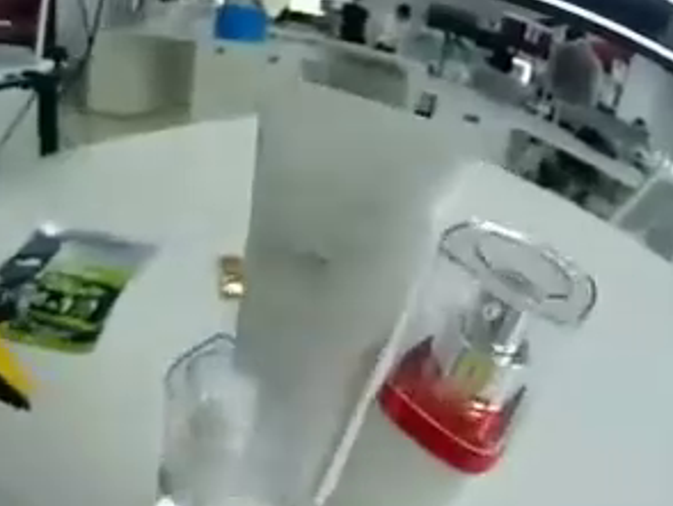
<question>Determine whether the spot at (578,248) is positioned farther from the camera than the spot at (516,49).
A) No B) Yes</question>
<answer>A</answer>
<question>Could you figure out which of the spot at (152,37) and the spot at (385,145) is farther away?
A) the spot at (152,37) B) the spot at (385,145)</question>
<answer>A</answer>
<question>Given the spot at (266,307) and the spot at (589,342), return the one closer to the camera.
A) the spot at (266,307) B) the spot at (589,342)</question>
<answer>A</answer>
